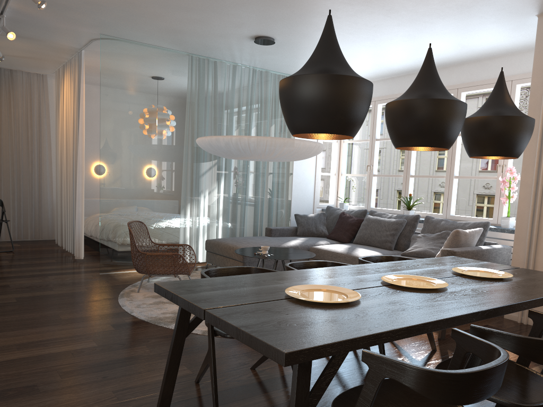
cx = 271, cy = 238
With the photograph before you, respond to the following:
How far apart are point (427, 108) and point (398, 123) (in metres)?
0.16

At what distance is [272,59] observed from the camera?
6127 mm

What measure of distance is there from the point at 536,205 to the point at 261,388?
10.1ft

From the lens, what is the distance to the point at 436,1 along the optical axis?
13.1ft

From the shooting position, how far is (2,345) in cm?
323

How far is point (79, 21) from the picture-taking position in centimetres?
496

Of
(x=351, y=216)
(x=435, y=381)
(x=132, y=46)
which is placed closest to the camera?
(x=435, y=381)

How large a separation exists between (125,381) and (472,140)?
98.8 inches

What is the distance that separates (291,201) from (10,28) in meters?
4.19

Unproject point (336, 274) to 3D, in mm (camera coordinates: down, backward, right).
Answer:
(211, -2751, 381)

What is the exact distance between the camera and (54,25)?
16.7 ft

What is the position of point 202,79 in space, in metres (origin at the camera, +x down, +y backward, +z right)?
(-2.08, -6.13, -0.90)

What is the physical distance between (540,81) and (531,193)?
39.2 inches

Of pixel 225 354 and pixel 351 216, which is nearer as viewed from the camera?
pixel 225 354

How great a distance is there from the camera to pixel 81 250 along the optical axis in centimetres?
629

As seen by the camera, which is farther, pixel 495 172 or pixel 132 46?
pixel 495 172

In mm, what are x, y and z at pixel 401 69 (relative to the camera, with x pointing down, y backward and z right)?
(-2283, -6309, 1751)

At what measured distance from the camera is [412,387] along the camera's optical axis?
1422 mm

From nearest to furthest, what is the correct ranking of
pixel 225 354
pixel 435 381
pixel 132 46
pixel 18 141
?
pixel 435 381, pixel 225 354, pixel 132 46, pixel 18 141

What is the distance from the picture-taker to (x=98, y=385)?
2.68 meters

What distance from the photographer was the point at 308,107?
191cm

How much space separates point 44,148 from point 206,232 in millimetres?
3487

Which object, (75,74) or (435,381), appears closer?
(435,381)
